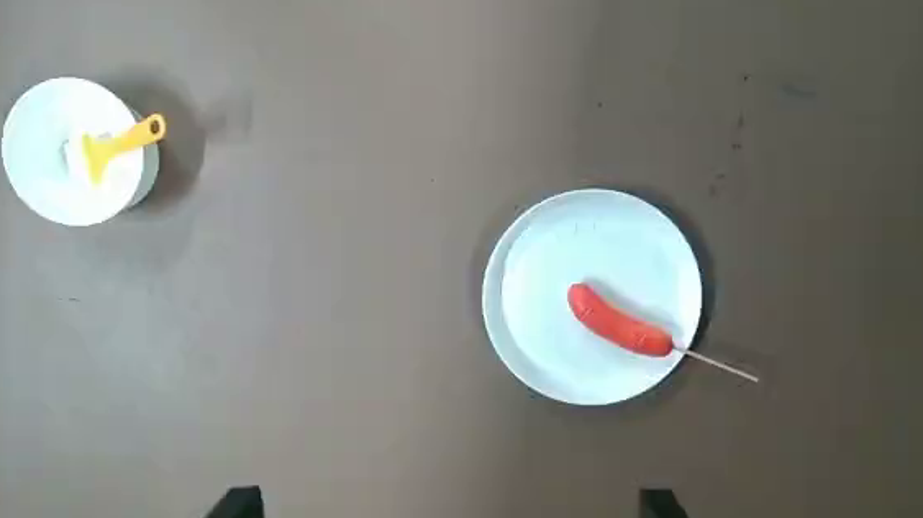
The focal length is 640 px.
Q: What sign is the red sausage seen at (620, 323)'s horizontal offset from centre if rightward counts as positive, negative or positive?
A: positive
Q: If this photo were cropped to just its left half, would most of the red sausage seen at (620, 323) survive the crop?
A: no
